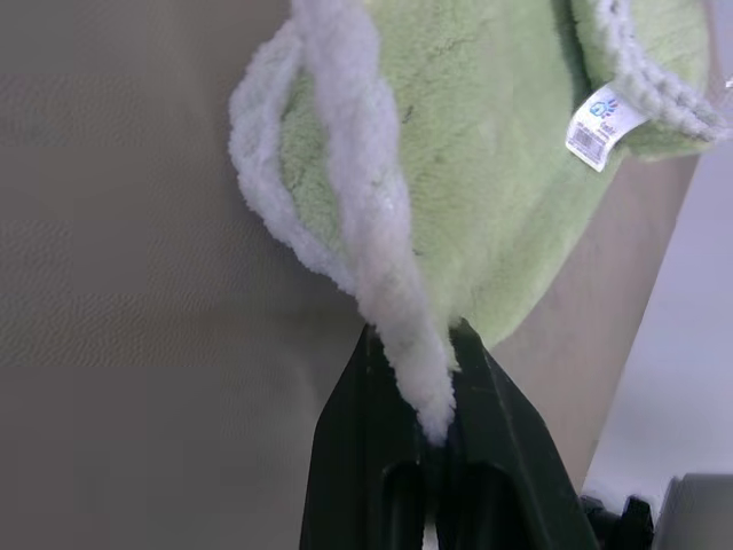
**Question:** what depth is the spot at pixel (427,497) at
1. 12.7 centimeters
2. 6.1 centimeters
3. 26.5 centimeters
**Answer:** 2.

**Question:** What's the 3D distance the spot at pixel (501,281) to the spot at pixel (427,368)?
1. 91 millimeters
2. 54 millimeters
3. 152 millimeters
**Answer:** 2.

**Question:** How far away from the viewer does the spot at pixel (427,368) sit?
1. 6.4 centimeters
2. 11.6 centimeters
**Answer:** 1.

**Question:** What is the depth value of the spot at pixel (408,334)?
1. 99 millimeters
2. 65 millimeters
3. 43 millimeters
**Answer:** 2.

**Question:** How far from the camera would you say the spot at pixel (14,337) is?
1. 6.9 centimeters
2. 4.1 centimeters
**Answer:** 1.

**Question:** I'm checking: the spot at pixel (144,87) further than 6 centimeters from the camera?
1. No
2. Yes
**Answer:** 2.

